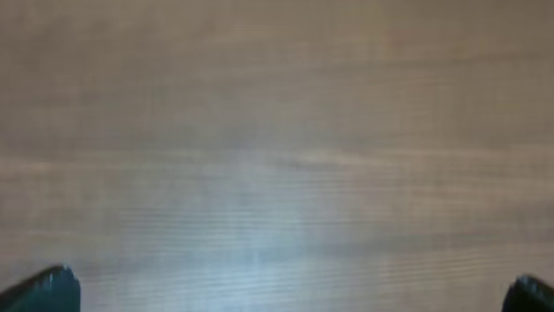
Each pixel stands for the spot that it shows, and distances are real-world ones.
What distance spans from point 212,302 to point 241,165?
0.094 meters

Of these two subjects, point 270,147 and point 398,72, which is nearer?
point 270,147

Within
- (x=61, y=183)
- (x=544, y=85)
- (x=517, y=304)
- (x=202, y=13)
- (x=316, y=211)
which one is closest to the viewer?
(x=517, y=304)

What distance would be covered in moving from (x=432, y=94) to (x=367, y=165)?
0.106m

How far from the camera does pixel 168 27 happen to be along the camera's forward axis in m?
0.362

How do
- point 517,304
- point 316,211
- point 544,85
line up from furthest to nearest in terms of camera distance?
point 544,85 > point 316,211 > point 517,304

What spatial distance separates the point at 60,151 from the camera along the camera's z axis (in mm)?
295

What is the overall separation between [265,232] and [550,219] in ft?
0.792

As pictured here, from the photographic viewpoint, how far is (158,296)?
0.886 ft

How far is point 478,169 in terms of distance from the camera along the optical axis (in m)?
0.370

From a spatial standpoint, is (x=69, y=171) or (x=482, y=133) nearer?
(x=69, y=171)

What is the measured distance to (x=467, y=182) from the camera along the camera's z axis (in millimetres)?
361

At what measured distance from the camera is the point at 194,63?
13.85 inches

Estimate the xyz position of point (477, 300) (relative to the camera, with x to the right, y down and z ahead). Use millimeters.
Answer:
(142, 101, 316)

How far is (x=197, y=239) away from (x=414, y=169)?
0.177 meters

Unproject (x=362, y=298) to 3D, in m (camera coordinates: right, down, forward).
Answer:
(0.056, 0.093, 0.297)

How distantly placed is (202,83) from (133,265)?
0.466 feet

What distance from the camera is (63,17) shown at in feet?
1.124

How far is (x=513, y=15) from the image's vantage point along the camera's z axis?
482mm

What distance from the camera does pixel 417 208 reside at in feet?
1.113

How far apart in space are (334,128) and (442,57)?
15.1cm

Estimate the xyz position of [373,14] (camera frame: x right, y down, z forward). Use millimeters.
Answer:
(94, -137, 427)

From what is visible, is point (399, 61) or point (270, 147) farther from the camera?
point (399, 61)
